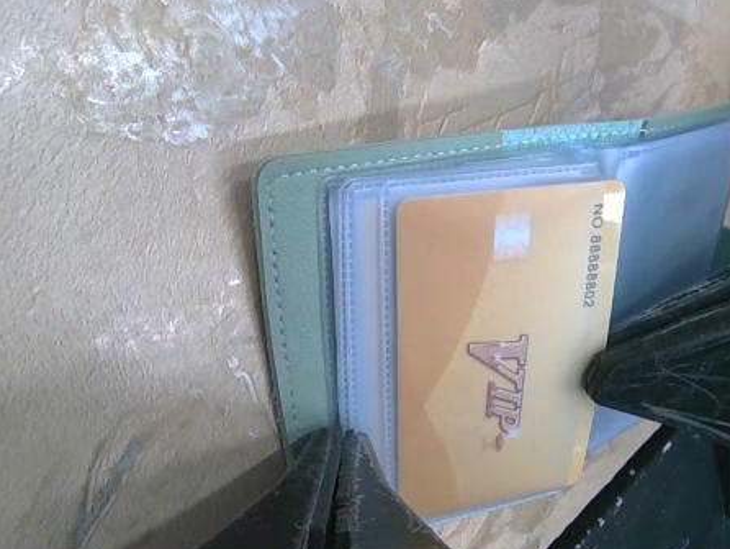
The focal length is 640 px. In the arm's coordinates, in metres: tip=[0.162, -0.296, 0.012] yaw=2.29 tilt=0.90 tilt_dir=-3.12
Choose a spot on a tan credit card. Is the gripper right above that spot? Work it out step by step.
Tan credit card: at (508, 269)
Spot straight below the gripper: (326, 438)
Gap right in the image ≈ 0.029 m
Gap up in the image ≈ 0.041 m
Image right, in the arm's axes = (cos(yaw), sin(yaw)) = (cos(2.29), sin(2.29)) = (-0.659, 0.752)
Image up, in the arm's axes = (-sin(yaw), cos(yaw)) = (-0.752, -0.659)
Move = gap right × image right + gap up × image up = 0.029 × (-0.659, 0.752) + 0.041 × (-0.752, -0.659) = (-0.050, -0.005) m
Target = tip + move = (0.162, -0.296) + (-0.050, -0.005) = (0.112, -0.301) m
Distance to move = √((-0.050)² + (-0.005)²) = 0.050 m
Lined up (within 0.02 m)? 0.050 ≥ 0.02, so no
